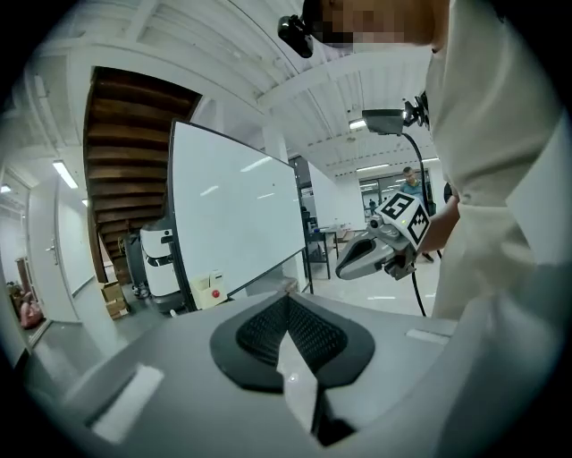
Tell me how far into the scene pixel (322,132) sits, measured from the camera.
~2.56 m
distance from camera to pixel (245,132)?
~2.29 m
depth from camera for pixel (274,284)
~1.80 m
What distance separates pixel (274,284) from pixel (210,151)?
~1.72 m
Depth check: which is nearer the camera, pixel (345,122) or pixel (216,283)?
pixel (216,283)
